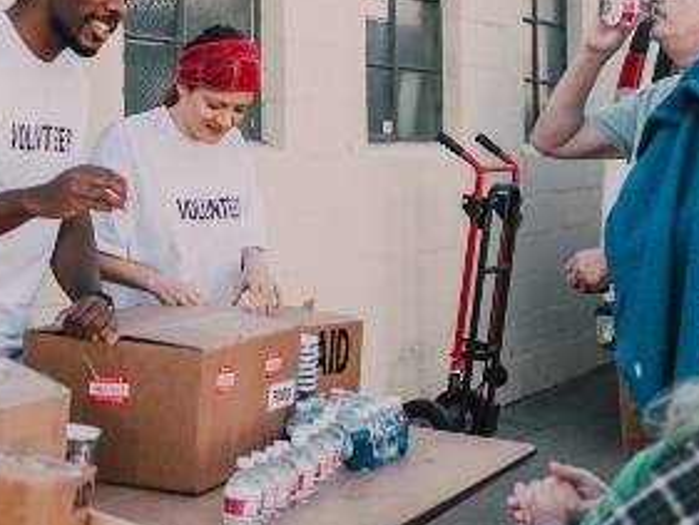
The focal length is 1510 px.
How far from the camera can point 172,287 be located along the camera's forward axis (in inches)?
147

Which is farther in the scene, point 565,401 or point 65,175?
point 565,401

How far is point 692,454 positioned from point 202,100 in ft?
6.39

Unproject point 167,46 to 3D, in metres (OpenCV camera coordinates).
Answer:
(-0.69, -0.82, 5.67)

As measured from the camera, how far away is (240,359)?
9.91 ft

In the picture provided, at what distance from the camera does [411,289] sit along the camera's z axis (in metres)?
7.66

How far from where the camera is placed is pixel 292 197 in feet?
20.7

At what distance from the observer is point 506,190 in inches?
287

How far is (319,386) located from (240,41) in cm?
96

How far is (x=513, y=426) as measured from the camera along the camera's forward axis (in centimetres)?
814

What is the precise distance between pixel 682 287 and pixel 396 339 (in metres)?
3.83

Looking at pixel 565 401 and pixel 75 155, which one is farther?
pixel 565 401

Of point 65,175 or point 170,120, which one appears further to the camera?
point 170,120

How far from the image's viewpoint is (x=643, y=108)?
14.0 feet

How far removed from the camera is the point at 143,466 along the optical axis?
2.97 meters

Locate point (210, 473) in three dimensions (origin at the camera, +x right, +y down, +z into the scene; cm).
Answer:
(-27, 42, 297)

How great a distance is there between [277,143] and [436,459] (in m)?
2.94

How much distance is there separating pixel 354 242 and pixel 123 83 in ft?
6.65

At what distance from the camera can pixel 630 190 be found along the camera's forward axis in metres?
3.86

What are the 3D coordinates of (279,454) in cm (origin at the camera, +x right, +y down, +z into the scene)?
(-14, 38, 300)

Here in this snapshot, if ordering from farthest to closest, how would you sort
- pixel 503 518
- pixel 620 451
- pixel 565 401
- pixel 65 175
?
pixel 565 401 > pixel 620 451 > pixel 503 518 > pixel 65 175

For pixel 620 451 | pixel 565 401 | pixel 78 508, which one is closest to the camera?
pixel 78 508

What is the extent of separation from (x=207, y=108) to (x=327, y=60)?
105 inches
